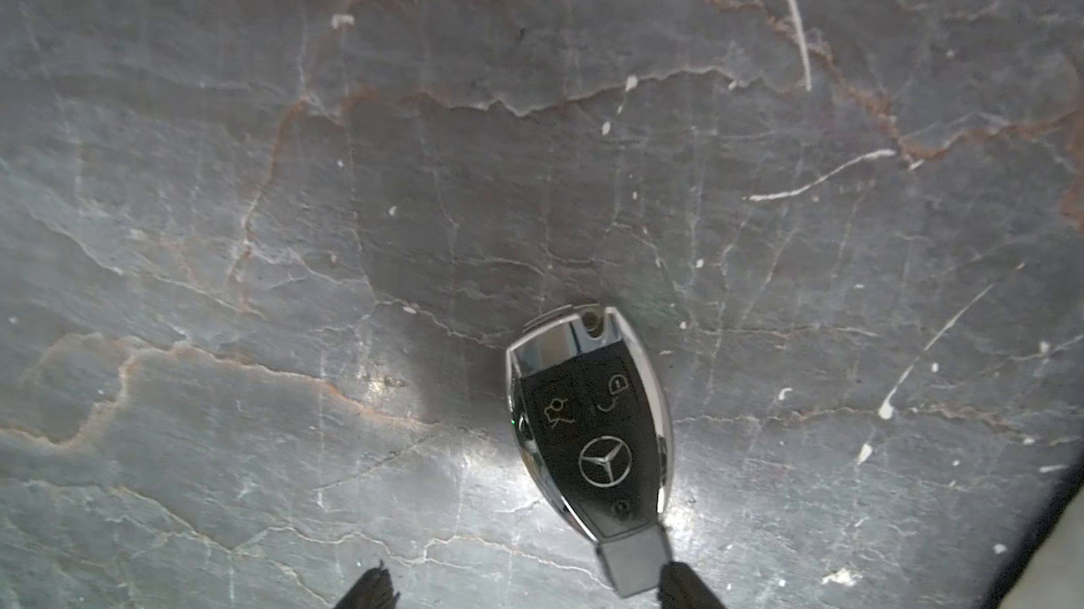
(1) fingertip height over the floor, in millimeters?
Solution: 30 mm
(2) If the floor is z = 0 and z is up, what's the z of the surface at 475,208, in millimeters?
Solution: 0 mm
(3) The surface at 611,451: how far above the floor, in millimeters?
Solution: 23 mm
